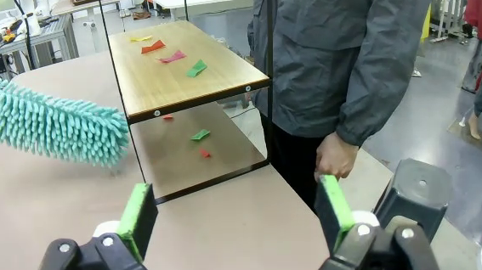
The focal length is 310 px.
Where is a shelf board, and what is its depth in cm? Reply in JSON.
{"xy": [153, 87], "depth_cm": 43.5}
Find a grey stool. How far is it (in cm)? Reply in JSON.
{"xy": [416, 195], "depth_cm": 90.4}
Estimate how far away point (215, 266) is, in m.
0.35
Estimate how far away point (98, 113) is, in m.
0.47
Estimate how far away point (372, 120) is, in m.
0.45
